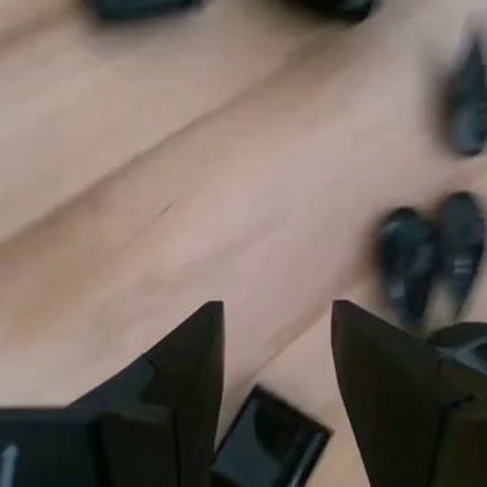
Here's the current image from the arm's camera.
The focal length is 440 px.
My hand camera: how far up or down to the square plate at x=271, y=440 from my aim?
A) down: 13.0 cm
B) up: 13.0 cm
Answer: A
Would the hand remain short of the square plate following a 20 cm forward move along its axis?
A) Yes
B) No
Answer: B
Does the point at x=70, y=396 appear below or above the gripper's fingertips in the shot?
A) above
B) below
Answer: B
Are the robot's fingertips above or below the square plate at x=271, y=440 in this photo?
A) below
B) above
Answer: B
